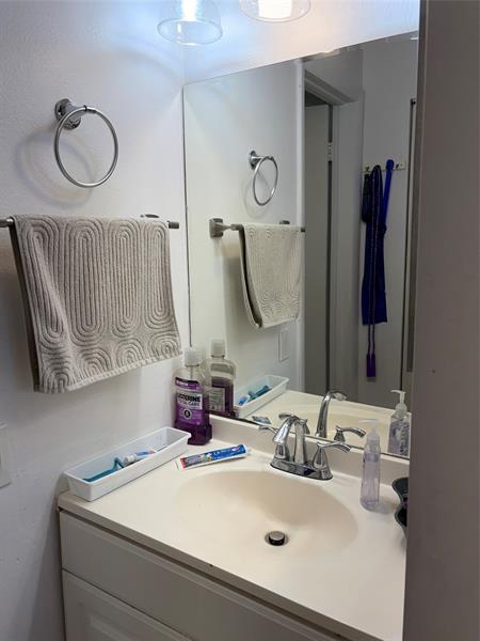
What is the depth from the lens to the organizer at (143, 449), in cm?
117.1
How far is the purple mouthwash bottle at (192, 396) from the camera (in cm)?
132.6
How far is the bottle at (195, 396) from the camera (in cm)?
132.6
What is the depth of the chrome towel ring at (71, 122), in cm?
100.8
